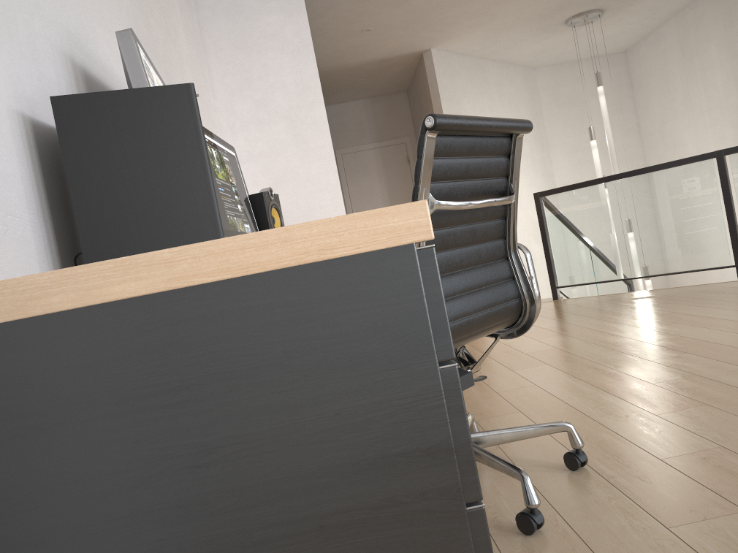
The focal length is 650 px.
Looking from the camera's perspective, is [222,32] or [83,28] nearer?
[83,28]

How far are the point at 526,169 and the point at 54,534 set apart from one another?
7683mm

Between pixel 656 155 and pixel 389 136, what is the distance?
3.37 metres

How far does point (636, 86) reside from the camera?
8269 mm

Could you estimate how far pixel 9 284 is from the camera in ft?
2.11

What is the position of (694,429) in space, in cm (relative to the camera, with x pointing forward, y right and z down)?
(198, 99, 47)

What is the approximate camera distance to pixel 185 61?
2917mm

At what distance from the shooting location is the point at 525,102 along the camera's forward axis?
26.4 feet

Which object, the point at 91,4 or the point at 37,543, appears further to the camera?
the point at 91,4

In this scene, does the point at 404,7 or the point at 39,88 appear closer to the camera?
the point at 39,88

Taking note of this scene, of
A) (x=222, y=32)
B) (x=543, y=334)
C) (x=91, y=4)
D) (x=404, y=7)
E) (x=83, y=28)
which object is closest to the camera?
(x=83, y=28)

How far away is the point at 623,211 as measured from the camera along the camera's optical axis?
545 centimetres

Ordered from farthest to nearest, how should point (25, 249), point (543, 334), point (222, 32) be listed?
point (543, 334) → point (222, 32) → point (25, 249)

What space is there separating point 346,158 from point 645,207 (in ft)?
13.1

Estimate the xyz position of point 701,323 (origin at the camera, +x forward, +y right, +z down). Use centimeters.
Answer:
(358, 184, 26)

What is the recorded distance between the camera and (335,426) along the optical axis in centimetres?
66

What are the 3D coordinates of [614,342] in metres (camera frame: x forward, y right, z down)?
(3.52, 1.33, 0.36)

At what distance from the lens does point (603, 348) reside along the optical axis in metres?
3.43

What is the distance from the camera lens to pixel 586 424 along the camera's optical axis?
2.23 m

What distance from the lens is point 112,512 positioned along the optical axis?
655 mm

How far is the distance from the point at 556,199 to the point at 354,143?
320 cm

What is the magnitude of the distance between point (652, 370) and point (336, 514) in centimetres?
246

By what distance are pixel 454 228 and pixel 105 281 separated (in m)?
1.11
